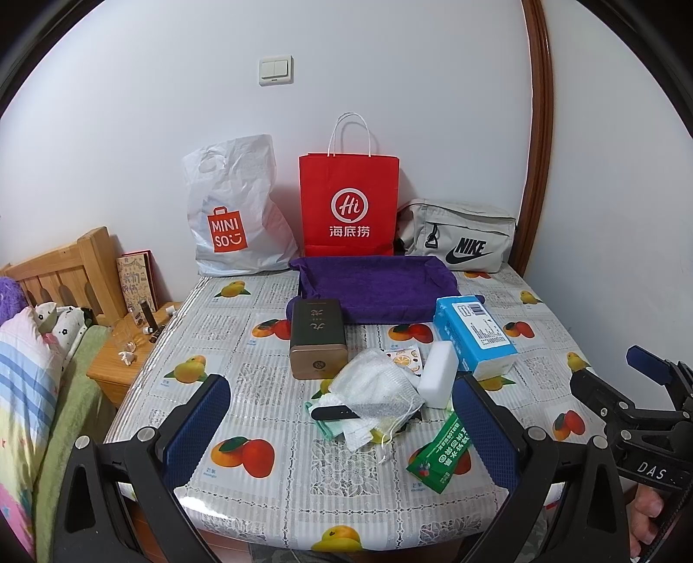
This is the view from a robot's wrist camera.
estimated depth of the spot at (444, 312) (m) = 0.438
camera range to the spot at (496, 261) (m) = 0.652
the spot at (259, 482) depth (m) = 0.246
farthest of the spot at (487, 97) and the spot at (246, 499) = spot at (487, 97)
